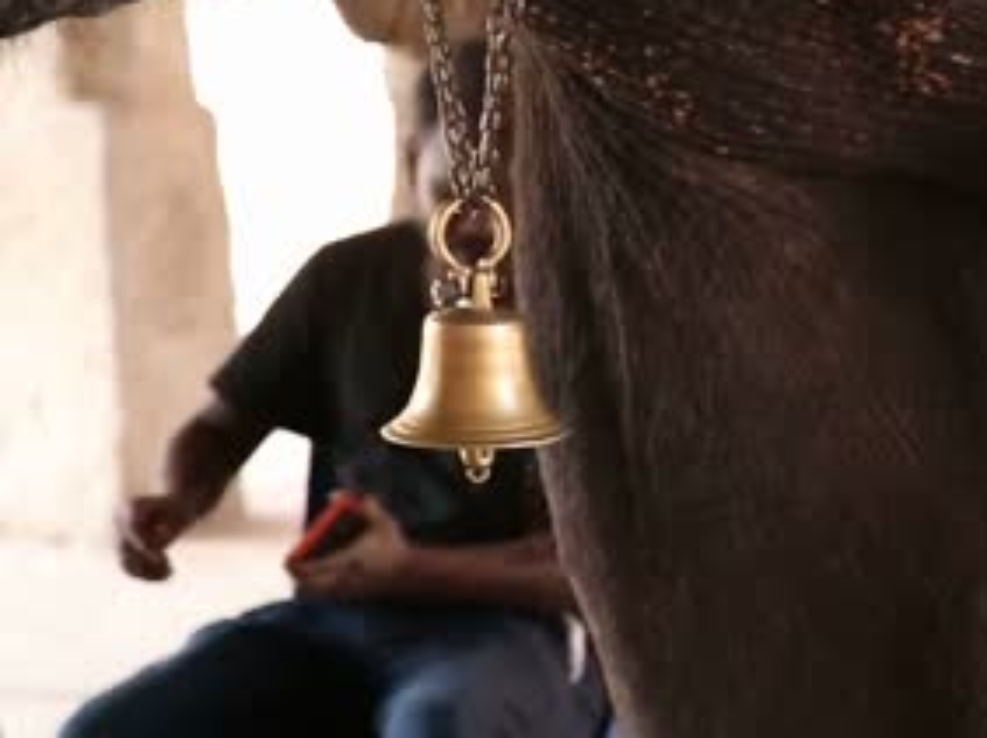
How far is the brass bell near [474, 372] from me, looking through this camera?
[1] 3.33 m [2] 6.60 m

1

